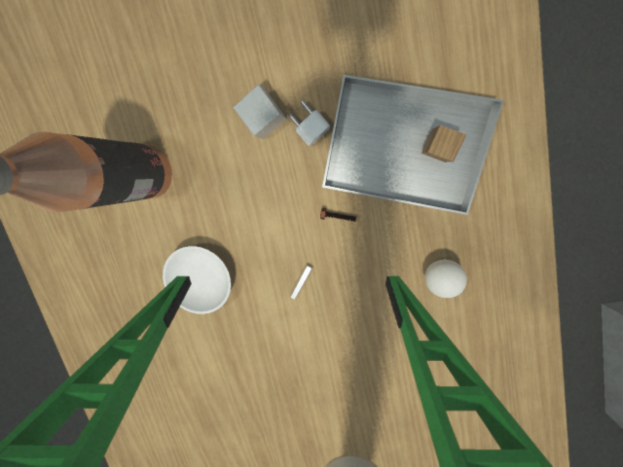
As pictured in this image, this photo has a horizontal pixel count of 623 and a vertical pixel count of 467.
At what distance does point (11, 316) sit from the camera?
160.9 cm

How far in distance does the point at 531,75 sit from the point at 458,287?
0.228m

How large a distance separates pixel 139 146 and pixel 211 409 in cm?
38.2

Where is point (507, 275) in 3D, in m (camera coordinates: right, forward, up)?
(0.230, 0.337, -0.050)

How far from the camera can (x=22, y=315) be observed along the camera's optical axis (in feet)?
5.240

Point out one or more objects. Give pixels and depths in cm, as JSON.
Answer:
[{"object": "cube", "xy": [259, 112], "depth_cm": 29.7}, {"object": "charger", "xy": [311, 125], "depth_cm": 30.8}, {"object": "ball", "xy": [446, 278], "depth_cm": 30.6}, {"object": "tray", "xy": [398, 139], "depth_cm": 31.7}, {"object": "bolt", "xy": [336, 215], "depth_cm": 33.7}, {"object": "bottle", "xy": [82, 171], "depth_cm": 24.0}]

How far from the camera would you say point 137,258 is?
39.3cm

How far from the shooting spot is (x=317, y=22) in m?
0.304

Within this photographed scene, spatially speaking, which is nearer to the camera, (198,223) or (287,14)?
(287,14)

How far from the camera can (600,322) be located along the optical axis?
121.9cm

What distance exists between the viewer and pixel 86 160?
24.4cm

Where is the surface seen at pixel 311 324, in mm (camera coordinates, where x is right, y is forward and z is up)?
(1, 383, -121)

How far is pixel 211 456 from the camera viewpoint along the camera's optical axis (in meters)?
0.455

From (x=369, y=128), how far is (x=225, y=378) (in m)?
0.391

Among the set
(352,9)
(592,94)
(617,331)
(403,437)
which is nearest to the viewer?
(352,9)

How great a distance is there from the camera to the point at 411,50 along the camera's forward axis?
29.9cm

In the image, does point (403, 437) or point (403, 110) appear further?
point (403, 437)

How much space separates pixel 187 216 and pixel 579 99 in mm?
1410
